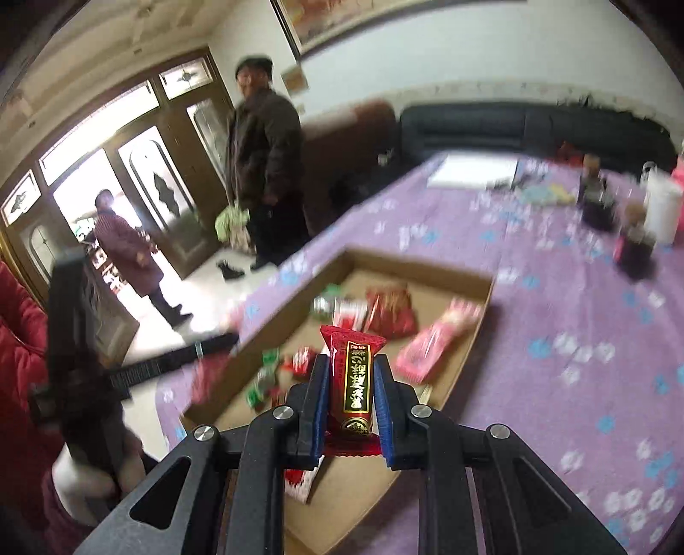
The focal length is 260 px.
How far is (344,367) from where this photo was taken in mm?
113

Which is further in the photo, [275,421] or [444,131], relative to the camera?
[444,131]

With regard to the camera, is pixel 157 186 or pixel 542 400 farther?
pixel 157 186

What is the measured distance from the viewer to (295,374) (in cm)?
25.4

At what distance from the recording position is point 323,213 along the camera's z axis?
143.5cm

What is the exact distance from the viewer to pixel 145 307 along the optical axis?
245.7cm

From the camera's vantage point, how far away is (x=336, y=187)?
138.1 centimetres

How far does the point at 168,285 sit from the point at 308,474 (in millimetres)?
3182

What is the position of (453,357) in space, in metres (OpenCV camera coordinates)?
(0.095, 0.058, 0.221)

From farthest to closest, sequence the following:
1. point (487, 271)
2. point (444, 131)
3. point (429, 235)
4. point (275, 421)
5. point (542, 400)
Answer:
point (444, 131) → point (429, 235) → point (487, 271) → point (542, 400) → point (275, 421)

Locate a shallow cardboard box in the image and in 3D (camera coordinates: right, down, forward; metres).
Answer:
[427,266], at (0.086, -0.030, 0.276)

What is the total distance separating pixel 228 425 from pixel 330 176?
138.1 cm

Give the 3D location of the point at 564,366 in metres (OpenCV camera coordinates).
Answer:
(0.196, 0.066, 0.172)

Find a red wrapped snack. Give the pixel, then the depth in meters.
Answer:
(352, 384), 0.107 meters

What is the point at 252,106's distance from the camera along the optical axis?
2.756 feet

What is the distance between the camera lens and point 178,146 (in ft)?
6.837

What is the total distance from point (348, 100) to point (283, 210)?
53.51 inches

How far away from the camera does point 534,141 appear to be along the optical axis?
2.946 ft

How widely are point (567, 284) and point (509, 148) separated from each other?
123.8cm
